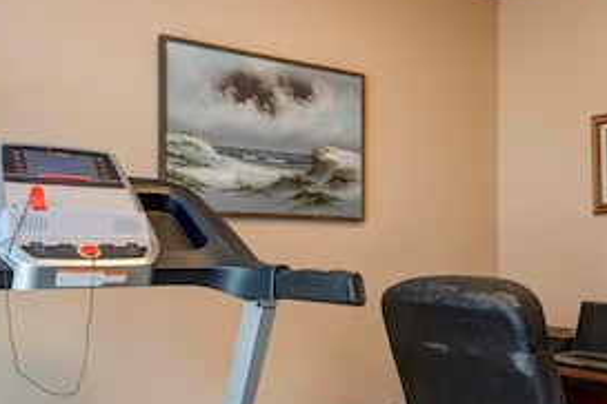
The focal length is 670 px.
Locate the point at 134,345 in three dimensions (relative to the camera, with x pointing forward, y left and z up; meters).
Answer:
(2.33, 0.60, -0.52)

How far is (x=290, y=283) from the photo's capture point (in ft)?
4.65

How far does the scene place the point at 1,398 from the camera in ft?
6.76

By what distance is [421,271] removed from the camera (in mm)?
3143

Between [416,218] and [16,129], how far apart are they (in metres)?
1.78

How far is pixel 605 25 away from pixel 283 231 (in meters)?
1.73

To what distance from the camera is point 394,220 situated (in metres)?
3.06

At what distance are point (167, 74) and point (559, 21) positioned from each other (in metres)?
1.93

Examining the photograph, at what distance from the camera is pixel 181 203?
1.61 meters

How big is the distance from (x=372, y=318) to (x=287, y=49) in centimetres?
122

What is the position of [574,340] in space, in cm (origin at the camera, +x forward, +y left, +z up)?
(263, -108, -56)

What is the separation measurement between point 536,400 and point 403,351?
427mm

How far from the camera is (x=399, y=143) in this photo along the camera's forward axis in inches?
122

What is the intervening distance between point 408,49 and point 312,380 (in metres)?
1.58

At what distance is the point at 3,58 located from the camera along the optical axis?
2162 millimetres

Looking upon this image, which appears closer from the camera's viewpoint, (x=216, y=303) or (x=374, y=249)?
(x=216, y=303)

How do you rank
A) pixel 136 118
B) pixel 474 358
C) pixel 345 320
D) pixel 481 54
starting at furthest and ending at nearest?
pixel 481 54
pixel 345 320
pixel 136 118
pixel 474 358

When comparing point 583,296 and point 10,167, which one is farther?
point 583,296

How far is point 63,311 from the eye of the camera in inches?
86.6

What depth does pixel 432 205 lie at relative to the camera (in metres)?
3.21

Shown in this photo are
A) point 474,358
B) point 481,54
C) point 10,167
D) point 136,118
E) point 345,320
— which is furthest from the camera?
point 481,54

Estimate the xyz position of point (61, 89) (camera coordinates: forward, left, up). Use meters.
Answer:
(2.26, 0.81, 0.37)

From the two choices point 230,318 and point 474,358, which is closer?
point 474,358
